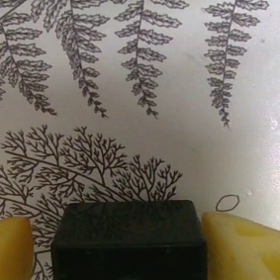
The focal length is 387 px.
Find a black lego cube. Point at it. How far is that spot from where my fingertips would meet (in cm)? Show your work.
Where the fingertips would meet: at (116, 233), depth: about 9.4 cm
Black lego cube: at (126, 270), depth: about 7.9 cm
Ahead = object depth - fingertip depth = 7.9 - 9.4 = -1.5 cm
Right of the fingertips: about 0.2 cm
Down from the fingertips: about 0.2 cm
Total distance = sqrt(ahead^2 + right^2 + down^2) = sqrt((-1.5)^2 + 0.2^2 + 0.2^2) = 1.5 cm
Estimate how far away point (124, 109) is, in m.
0.10
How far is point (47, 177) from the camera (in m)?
0.10
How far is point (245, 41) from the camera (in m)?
0.09
